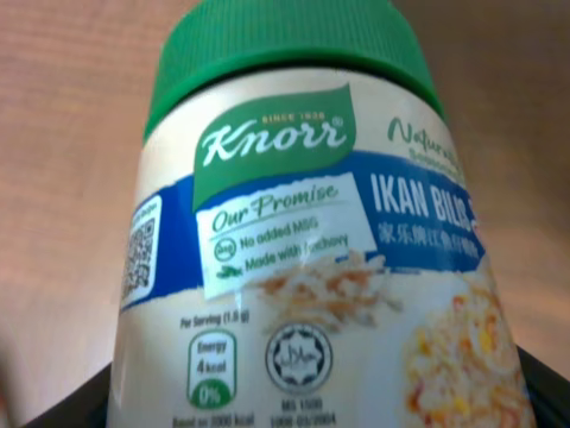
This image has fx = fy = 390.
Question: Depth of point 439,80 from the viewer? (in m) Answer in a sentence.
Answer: The distance between the camera and point 439,80 comes out to 0.167 m.

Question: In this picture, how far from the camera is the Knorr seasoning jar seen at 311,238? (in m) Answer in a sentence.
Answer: Looking through the camera, the Knorr seasoning jar seen at 311,238 is about 0.057 m away.

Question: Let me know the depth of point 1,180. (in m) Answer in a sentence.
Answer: The distance from the camera to point 1,180 is 0.174 m.

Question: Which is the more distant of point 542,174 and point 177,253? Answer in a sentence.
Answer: Measured from the camera, the farther of point 542,174 and point 177,253 is point 542,174.

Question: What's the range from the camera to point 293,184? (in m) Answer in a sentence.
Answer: The estimated depth of point 293,184 from the camera is 0.061 m.

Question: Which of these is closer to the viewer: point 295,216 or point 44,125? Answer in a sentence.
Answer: Between point 44,125 and point 295,216, the nearer to the camera turns out to be point 295,216.

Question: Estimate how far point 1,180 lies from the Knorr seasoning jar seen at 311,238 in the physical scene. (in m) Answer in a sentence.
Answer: The straight-line distance between the Knorr seasoning jar seen at 311,238 and point 1,180 is 0.174 m.

